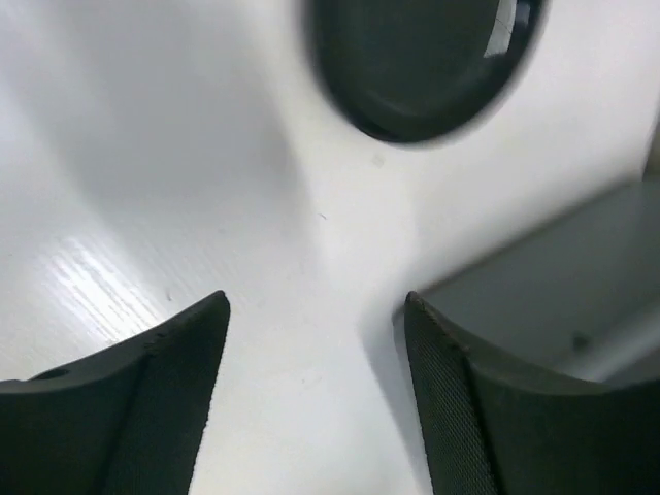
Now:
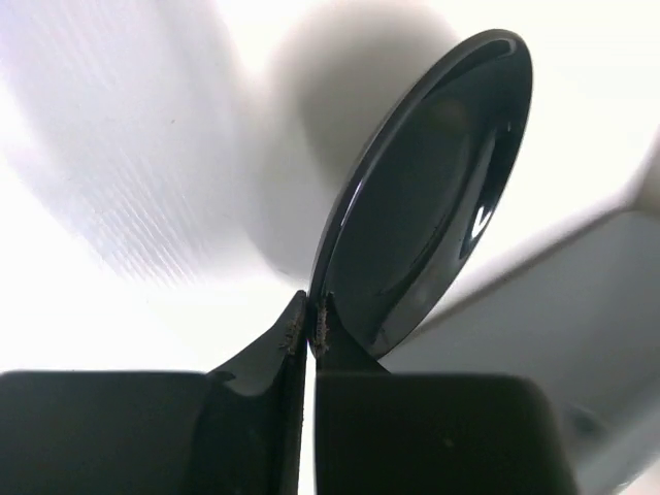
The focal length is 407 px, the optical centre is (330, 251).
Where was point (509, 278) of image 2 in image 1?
[530, 238]
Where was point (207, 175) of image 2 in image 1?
[266, 134]
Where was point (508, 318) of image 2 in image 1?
[526, 268]
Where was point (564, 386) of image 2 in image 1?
[571, 317]
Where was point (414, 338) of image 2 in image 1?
[441, 289]
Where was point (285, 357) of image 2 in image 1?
on the gripper
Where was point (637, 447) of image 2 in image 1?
[631, 359]
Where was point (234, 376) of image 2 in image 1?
on the gripper
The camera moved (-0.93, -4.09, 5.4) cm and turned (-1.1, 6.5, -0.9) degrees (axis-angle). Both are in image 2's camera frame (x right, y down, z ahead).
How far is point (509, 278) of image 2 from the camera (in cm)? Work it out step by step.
Same point in image 1: (530, 238)
Lens distortion: small
With the camera's turn undone = (530, 238) rotated by (1.1, -6.5, 0.9) degrees = (476, 234)
Disparity in y = 234 − 278 = -44 px
Pixels from centre = 234 − 251 = -17 px
Depth = (focal length × move down − pixels from centre × move ahead) ÷ disparity = (407 × (-4.09) − (-17) × 5.4) ÷ (-44) = (-1664.63 − (-91.8)) ÷ (-44) = -1572.83 ÷ (-44) = 35.7 cm
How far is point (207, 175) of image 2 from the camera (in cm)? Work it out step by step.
Same point in image 1: (266, 134)
Lens distortion: small
With the camera's turn undone = (266, 134) rotated by (1.1, -6.5, 0.9) degrees = (219, 121)
Disparity in y = 121 − 175 = -54 px
Pixels from centre = 121 − 251 = -130 px
Depth = (focal length × move down − pixels from centre × move ahead) ÷ disparity = (407 × (-4.09) − (-130) × 5.4) ÷ (-54) = (-1664.63 − (-702)) ÷ (-54) = -962.63 ÷ (-54) = 17.8 cm
